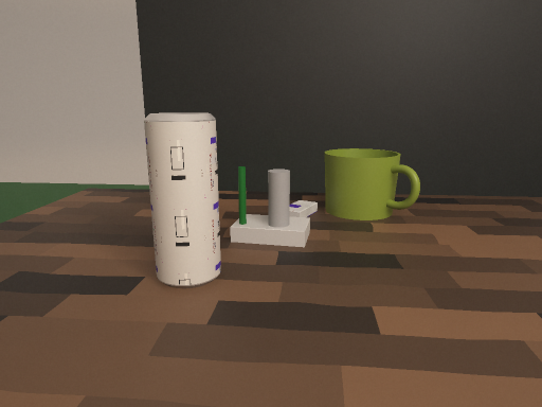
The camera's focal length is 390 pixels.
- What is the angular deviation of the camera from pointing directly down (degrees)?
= 75
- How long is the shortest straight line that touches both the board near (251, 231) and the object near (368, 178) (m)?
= 0.071
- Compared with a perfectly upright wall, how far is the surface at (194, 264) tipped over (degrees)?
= 0
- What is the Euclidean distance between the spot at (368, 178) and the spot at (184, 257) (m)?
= 0.260
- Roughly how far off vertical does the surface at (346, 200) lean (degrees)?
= 3
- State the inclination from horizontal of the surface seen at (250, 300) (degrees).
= 0
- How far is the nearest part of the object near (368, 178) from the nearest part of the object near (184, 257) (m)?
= 0.202
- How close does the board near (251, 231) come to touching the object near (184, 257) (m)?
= 0.061
